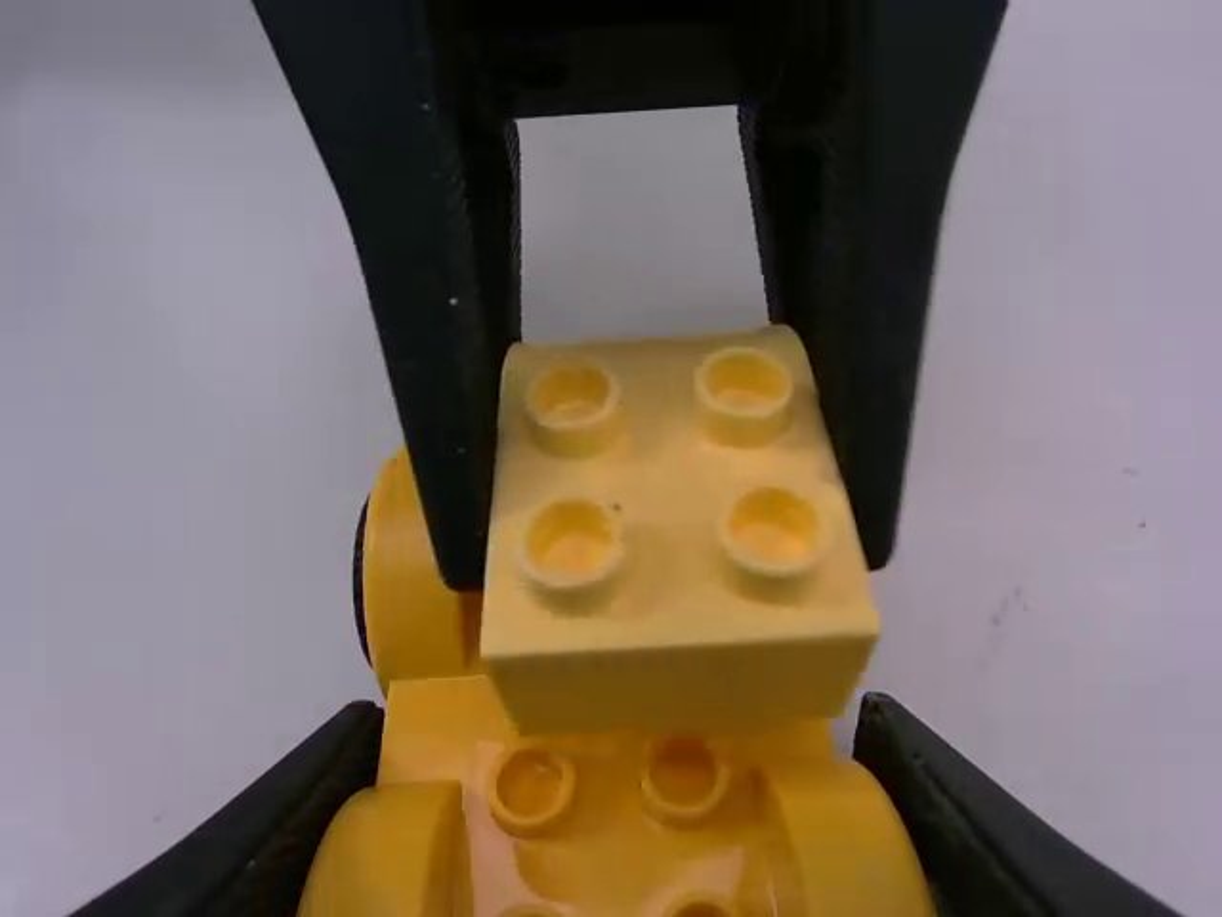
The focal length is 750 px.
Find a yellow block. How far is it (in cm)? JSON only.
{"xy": [676, 577], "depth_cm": 6.6}
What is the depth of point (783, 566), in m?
0.063
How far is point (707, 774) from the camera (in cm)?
7.9
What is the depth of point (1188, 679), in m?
0.110
